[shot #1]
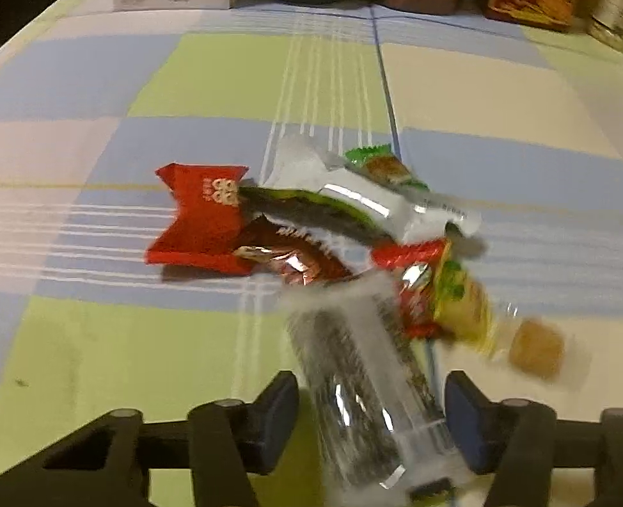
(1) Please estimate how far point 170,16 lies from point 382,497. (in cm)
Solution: About 45.8 cm apart.
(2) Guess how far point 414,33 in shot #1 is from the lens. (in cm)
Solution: 41.7 cm from the camera.
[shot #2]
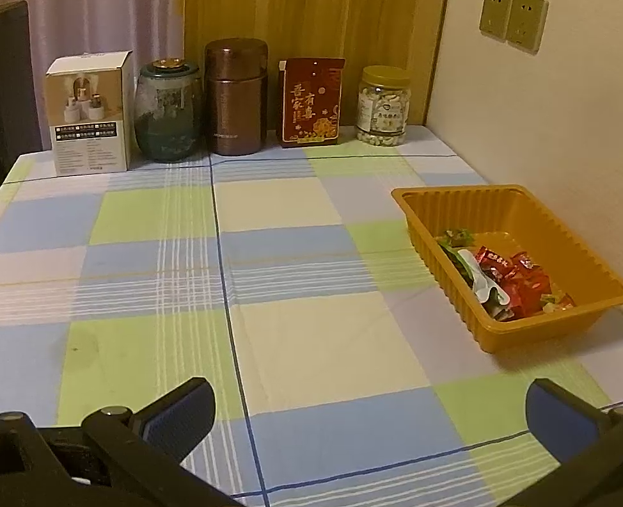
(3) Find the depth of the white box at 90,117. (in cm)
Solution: I'd estimate 70.2 cm.
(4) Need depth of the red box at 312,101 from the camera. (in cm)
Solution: It's roughly 82.5 cm from the lens.
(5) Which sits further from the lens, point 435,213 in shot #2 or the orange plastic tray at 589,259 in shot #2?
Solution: Point 435,213 in shot #2 is farther.
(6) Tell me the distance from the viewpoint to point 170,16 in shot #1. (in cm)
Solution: Maybe 42.4 cm.
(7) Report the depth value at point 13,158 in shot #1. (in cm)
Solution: Maybe 26.2 cm.
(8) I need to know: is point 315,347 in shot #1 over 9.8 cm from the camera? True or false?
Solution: True
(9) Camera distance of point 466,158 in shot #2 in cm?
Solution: Its depth is about 86.8 cm.
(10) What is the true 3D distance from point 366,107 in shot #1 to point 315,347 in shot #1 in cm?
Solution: I'd say 20.7 cm.
